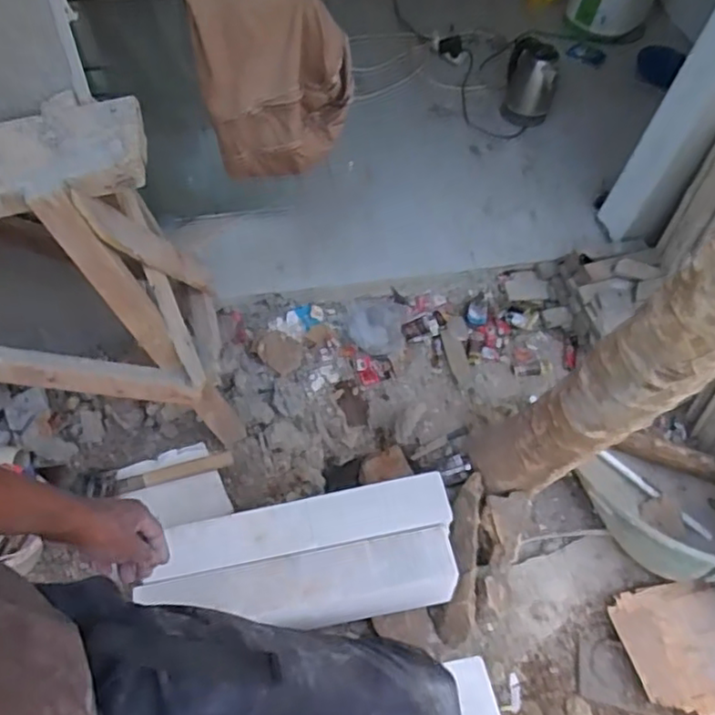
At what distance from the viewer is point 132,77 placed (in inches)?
63.52

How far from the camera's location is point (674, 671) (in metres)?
1.330

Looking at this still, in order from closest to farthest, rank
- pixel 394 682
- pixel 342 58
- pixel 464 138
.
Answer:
pixel 394 682 < pixel 342 58 < pixel 464 138

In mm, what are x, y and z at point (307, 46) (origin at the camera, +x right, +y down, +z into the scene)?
(-100, -602, 1268)

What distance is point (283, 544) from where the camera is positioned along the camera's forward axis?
118.6cm

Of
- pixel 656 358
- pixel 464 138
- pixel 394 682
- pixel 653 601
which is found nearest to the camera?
pixel 394 682

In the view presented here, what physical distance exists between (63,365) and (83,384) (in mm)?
52

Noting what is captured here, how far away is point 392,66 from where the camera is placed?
222.3 centimetres

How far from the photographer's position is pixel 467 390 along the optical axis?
1704 millimetres

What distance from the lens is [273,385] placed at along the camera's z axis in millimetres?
1654

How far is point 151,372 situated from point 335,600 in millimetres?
567

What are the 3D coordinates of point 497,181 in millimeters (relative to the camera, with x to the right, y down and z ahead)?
(426, -537, 2031)

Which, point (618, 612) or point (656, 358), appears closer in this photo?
point (656, 358)

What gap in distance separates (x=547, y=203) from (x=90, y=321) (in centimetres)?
135.5

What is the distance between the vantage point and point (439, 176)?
202.3cm

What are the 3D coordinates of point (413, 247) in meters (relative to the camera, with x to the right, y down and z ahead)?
(0.158, -0.318, 1.894)

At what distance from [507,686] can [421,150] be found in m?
1.515

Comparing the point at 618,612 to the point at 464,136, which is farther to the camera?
the point at 464,136

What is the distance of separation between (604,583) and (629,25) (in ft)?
6.188

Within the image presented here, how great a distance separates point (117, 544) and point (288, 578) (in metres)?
0.590

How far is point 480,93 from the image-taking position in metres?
2.176

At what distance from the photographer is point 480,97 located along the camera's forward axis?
2167 mm

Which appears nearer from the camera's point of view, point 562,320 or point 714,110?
point 714,110
